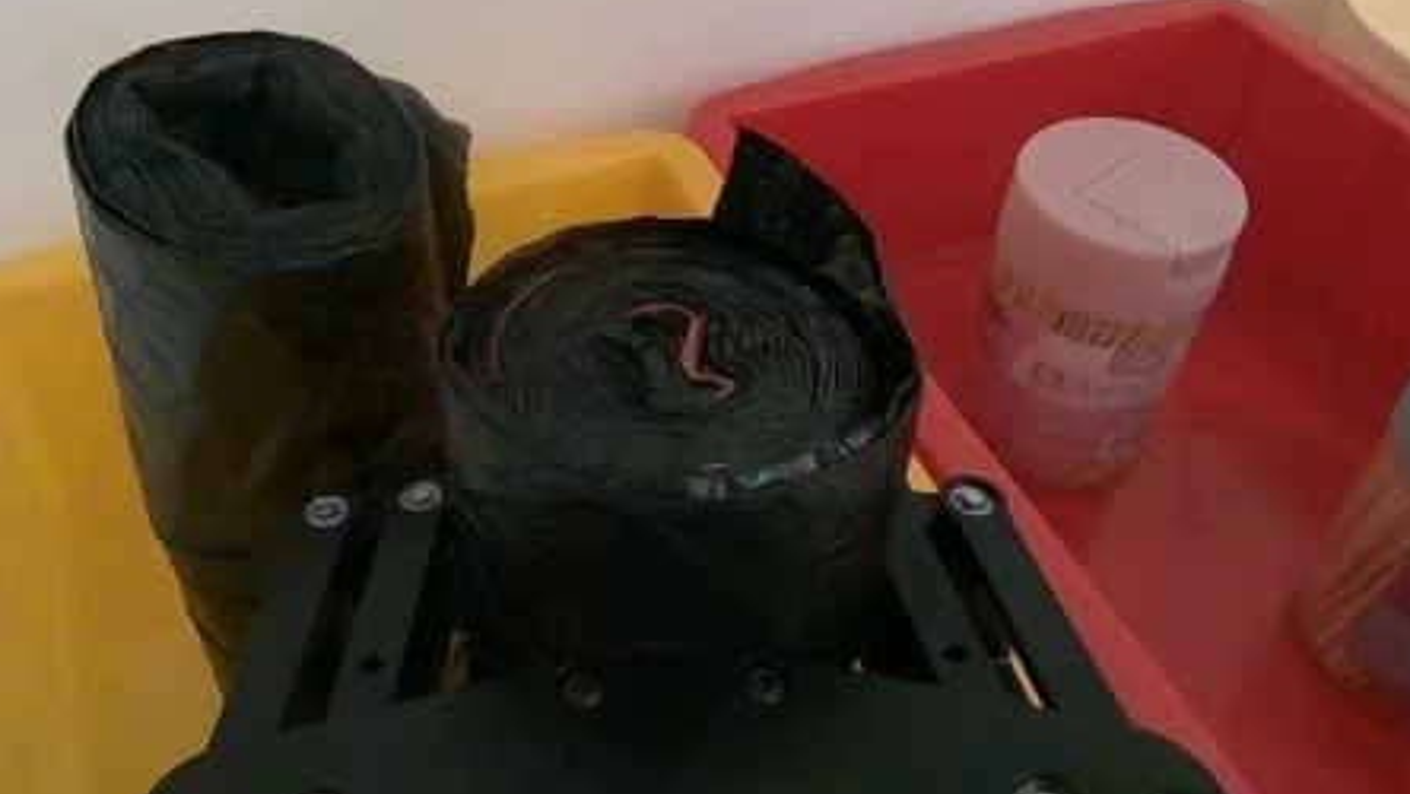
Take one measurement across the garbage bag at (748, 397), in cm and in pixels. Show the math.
Physical span ≈ 4.9 cm
Opposite edges: (443, 401), (919, 395)
Span in the image = √((919 − 443)² + (401 − 395)²) = 476 px
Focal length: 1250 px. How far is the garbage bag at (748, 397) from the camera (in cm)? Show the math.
Distance from the camera = focal length × physical span ÷ span in the image = 1250 × 4.9 ÷ 476 = 12.9 cm
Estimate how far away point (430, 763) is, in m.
0.111
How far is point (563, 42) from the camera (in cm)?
30.4
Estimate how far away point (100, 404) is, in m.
0.294
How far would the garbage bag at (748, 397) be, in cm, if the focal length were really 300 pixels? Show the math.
Distance from the camera = focal length × physical span ÷ span in the image = 300 × 4.9 ÷ 476 = 3.1 cm
